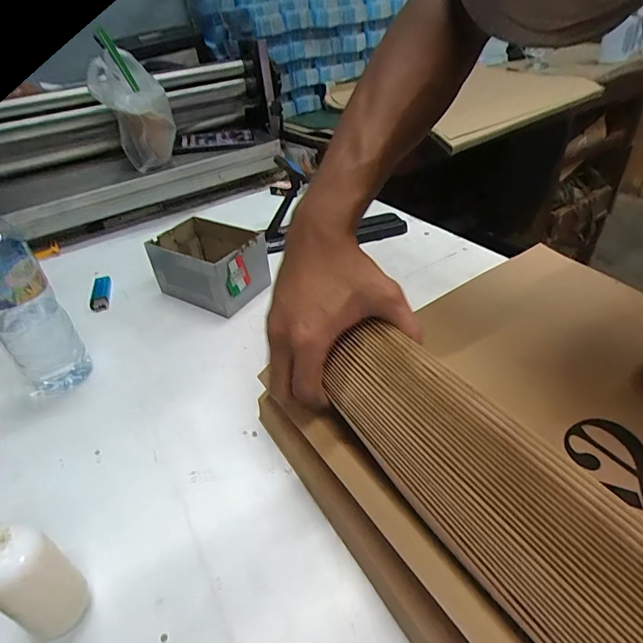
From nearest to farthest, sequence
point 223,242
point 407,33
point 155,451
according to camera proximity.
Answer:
point 407,33 < point 155,451 < point 223,242

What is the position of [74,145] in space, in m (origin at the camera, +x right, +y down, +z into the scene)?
(-0.443, -0.315, 0.762)

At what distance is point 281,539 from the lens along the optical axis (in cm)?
33.7

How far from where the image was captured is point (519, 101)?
0.94 metres

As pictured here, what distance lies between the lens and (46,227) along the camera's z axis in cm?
71.2

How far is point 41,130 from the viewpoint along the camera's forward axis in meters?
0.72

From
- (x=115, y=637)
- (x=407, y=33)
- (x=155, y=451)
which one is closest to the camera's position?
(x=115, y=637)

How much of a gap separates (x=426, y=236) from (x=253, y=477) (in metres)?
0.49

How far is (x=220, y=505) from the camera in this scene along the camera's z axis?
1.196 feet

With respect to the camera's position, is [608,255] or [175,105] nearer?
[175,105]

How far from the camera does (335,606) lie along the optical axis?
29.7 centimetres

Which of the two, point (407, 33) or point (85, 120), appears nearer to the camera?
point (407, 33)

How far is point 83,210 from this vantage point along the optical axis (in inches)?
28.84

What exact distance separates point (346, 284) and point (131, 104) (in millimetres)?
627

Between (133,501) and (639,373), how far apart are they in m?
0.47

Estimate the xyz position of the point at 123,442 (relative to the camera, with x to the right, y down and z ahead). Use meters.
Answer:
(-0.198, 0.121, 0.427)

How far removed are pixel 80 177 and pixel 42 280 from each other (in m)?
0.45

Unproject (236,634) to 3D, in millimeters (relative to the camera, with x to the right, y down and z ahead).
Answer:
(-58, 213, 289)

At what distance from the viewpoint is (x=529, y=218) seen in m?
1.22

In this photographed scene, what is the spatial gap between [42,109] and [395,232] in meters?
0.61

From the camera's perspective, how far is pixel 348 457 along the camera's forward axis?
31.0 cm

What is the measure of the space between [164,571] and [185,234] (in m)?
0.46

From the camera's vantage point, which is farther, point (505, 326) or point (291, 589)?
point (505, 326)
